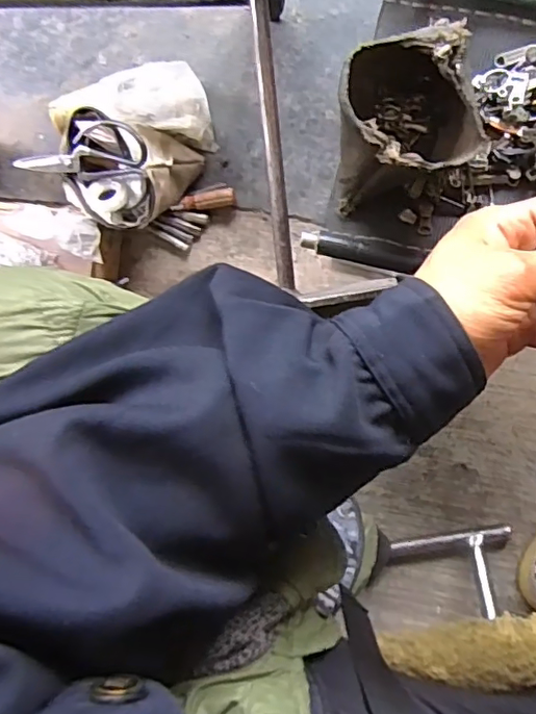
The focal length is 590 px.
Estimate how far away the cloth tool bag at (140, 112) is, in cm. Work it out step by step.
Opposite edges: (62, 181), (215, 138)
Physical span ≈ 18.7 cm
Apparent span = √((215 - 62)² + (181 - 138)²) = 159 px
Distance = focal length · physical span / apparent span = 590 · 18.7 / 159 = 69.4 cm
